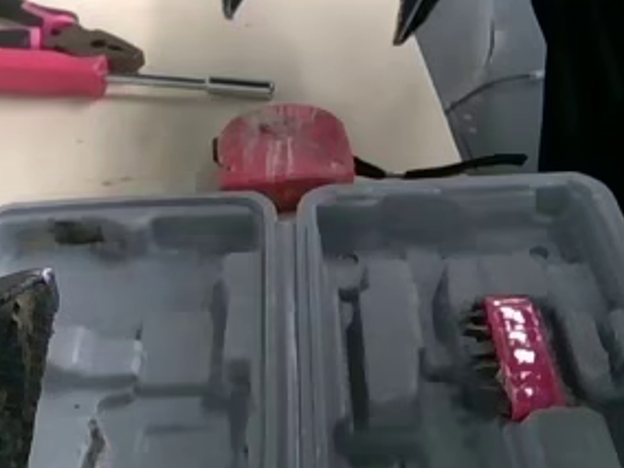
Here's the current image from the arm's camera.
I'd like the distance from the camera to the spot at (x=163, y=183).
About 37.9 cm

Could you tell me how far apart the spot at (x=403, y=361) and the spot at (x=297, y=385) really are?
About 3.5 cm

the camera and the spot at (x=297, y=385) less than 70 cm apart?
Yep

